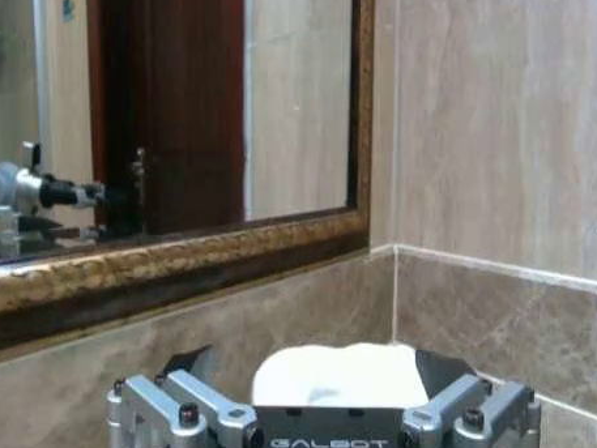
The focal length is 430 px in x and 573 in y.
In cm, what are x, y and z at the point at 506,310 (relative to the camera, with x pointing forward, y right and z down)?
(57.4, 27.9, 8.7)

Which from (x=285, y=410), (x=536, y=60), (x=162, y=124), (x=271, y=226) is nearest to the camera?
(x=285, y=410)

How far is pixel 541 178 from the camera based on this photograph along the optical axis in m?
0.552

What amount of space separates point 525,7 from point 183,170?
0.924 metres

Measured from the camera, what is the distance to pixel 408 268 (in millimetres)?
671

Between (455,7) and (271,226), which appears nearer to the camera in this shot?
(271,226)

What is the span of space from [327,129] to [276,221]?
0.331 meters

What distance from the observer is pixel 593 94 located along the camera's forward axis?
1.680 ft

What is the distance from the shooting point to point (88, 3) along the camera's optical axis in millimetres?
1338

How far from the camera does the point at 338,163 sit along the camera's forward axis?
741 mm

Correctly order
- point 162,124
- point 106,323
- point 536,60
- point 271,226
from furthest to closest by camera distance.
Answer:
point 162,124 → point 536,60 → point 271,226 → point 106,323

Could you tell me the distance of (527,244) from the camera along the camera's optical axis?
1.851ft

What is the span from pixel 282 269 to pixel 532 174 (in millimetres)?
342

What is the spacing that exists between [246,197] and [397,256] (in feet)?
1.196

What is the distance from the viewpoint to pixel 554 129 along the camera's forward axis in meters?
0.540

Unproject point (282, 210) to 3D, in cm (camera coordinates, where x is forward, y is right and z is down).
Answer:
(84.7, -3.3, -2.0)

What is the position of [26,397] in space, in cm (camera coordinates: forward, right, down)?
(31.1, -20.1, 9.6)

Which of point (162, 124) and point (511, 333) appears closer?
point (511, 333)

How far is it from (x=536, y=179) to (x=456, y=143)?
0.374 feet

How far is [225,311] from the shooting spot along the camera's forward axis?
17.39 inches

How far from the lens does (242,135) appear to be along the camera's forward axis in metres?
0.916

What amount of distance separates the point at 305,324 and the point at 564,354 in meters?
0.324
